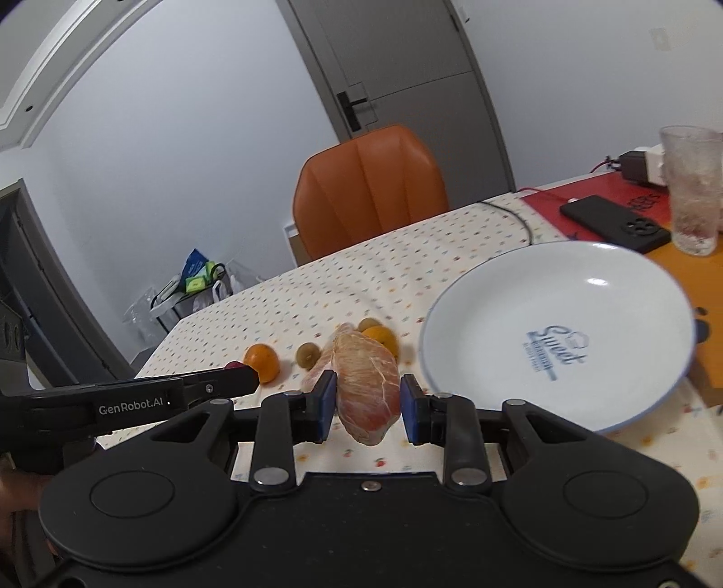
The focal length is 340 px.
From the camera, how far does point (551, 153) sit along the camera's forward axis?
118.4 centimetres

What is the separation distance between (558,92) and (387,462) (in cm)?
126.5

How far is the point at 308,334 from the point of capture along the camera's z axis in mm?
394

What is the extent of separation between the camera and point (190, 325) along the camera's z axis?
0.607 metres

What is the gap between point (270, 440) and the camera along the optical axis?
0.069 metres

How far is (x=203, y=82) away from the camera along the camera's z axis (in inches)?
59.00

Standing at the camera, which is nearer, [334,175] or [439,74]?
[334,175]

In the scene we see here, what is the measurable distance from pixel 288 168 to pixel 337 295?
161.8cm

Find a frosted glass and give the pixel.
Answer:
[694, 190]

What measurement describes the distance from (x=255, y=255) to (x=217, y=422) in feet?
6.999

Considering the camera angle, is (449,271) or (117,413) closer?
(117,413)

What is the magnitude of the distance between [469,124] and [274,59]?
3.810 ft

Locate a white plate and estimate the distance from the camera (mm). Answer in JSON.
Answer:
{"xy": [633, 289], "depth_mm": 212}

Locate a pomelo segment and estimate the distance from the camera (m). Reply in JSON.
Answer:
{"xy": [368, 385], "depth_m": 0.130}

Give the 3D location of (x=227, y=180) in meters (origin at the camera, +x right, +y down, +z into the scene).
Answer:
(-0.874, -0.712, 1.823)

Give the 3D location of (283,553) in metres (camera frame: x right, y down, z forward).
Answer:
(-0.013, 0.037, 0.038)

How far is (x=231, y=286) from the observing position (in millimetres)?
1730

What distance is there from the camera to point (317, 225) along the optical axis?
1.027m

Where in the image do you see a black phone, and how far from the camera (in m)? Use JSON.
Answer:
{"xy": [614, 222], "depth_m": 0.322}

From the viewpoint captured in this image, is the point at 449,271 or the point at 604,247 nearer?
the point at 604,247

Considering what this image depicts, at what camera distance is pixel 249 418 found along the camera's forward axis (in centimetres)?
8.8
